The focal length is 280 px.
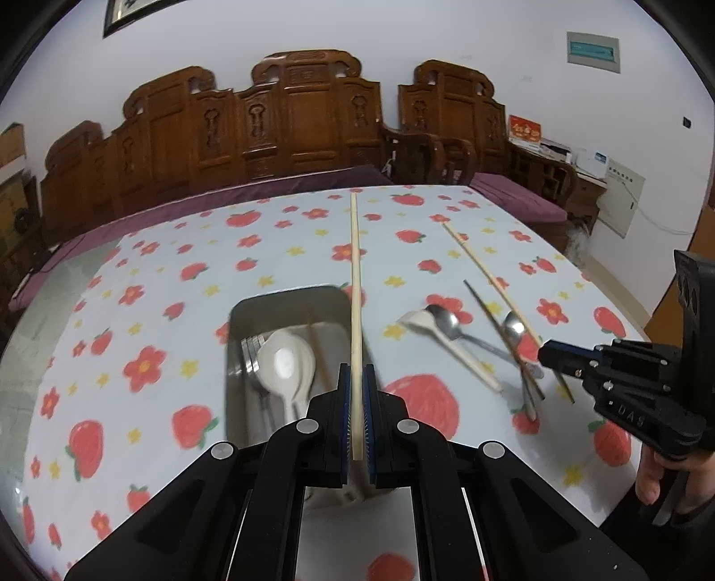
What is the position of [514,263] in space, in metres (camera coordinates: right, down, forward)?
(0.284, -0.074, 0.434)

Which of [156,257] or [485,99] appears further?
[485,99]

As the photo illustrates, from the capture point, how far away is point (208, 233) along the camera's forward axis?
1.660 feet

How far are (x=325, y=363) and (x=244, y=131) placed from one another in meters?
1.239

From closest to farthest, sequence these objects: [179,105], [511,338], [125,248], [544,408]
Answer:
[544,408], [511,338], [125,248], [179,105]

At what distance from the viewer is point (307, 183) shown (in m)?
1.044

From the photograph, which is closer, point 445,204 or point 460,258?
point 460,258

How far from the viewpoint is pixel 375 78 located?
1041 mm

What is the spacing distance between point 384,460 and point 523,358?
0.287m

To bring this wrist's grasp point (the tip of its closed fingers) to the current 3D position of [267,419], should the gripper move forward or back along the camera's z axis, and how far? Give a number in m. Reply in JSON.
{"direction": "forward", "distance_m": 0.096}

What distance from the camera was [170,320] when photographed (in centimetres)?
31.9

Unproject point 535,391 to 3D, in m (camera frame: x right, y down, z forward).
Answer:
(0.197, 0.096, 0.246)

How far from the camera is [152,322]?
1.032ft

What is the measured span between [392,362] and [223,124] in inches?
51.59

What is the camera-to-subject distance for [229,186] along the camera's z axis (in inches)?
42.82

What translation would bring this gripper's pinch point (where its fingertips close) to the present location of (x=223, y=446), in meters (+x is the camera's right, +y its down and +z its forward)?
(-0.039, 0.007, -0.065)

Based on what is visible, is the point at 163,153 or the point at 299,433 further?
the point at 163,153

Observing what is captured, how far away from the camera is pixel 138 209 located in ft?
3.309

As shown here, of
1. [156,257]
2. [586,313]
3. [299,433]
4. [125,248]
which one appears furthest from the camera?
[125,248]

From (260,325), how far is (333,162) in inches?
44.73

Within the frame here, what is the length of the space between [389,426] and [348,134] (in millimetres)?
1360

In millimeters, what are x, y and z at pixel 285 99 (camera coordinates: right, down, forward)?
(-335, -953, 992)

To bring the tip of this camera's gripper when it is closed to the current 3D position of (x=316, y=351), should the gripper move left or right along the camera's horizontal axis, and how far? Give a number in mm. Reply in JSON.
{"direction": "left", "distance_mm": 43}

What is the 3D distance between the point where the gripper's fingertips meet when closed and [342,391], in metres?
0.032

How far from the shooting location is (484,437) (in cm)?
21.4

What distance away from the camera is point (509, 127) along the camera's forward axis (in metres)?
1.253

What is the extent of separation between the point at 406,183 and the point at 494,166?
0.803 metres
